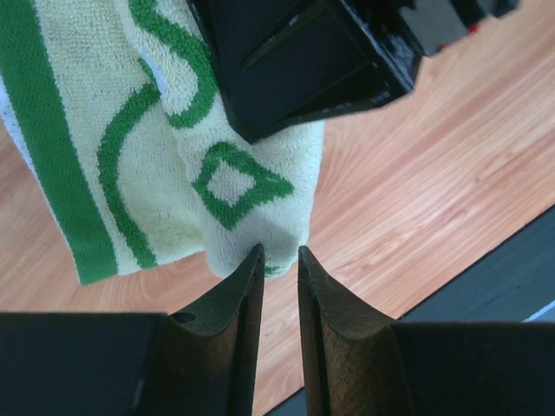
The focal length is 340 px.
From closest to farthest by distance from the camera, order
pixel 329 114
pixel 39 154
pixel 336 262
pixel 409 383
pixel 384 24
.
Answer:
pixel 409 383, pixel 384 24, pixel 329 114, pixel 39 154, pixel 336 262

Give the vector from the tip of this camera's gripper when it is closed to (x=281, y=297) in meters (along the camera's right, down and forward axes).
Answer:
(0.000, 0.039, 0.082)

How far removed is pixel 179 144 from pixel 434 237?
0.187 meters

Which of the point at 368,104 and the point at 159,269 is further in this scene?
the point at 159,269

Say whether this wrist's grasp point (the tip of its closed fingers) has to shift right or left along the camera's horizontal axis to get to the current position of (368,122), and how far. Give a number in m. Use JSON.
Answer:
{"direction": "right", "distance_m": 0.047}

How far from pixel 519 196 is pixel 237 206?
21.2 cm

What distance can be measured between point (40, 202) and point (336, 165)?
5.86 inches

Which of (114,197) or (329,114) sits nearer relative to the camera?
(329,114)

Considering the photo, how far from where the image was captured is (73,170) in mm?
137

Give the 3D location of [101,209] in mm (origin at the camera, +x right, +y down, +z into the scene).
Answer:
(-79, -1, 146)

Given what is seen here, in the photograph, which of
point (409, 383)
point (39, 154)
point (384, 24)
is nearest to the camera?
point (409, 383)

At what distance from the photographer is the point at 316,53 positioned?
0.258ft

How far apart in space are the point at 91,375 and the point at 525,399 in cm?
3.8

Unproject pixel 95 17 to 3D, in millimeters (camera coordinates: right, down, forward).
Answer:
(-65, -67, 116)

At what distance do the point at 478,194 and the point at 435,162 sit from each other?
0.050 meters

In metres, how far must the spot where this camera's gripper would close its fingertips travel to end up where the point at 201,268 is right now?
0.072

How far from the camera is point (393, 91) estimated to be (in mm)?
68

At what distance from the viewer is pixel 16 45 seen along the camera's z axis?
0.113 m

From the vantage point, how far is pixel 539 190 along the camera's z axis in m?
0.242

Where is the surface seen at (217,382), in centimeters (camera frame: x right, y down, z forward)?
(-1.1, 2.8, 5.6)

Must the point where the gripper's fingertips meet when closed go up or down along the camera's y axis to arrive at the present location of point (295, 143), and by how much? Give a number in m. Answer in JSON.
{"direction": "up", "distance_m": 0.046}

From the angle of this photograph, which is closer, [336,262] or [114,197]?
[114,197]

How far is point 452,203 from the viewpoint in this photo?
22.6 cm

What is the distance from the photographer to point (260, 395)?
285mm

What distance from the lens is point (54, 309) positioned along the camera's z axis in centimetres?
18.9

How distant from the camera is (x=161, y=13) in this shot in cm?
10.2

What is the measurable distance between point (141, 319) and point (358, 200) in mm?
182
